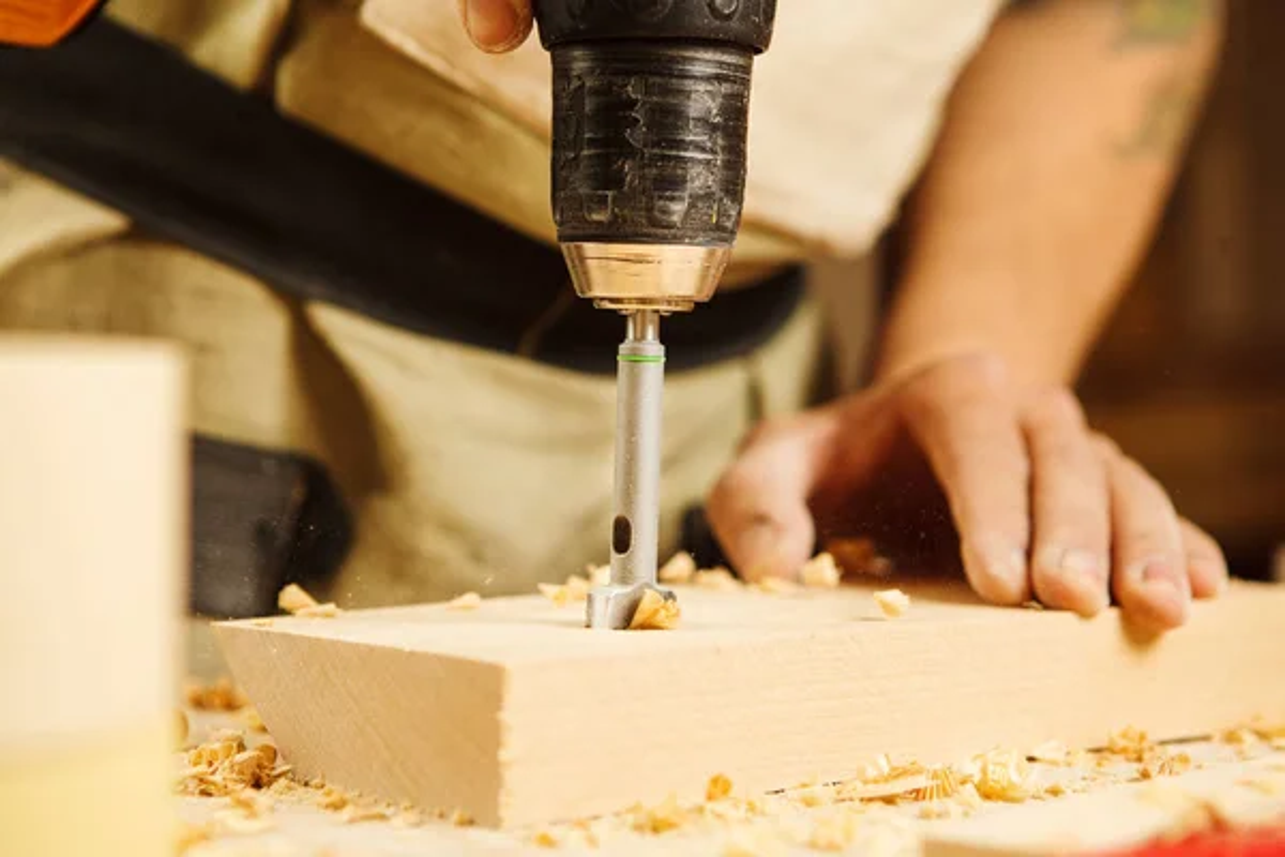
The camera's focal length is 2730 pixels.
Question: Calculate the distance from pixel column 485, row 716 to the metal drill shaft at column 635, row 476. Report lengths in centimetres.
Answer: approx 8.9 centimetres

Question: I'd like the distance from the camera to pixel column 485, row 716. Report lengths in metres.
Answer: That's 0.651 metres.

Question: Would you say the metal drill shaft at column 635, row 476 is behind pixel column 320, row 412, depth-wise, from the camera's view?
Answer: no

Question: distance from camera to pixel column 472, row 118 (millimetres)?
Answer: It's about 855 millimetres away.

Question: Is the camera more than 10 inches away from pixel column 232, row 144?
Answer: yes

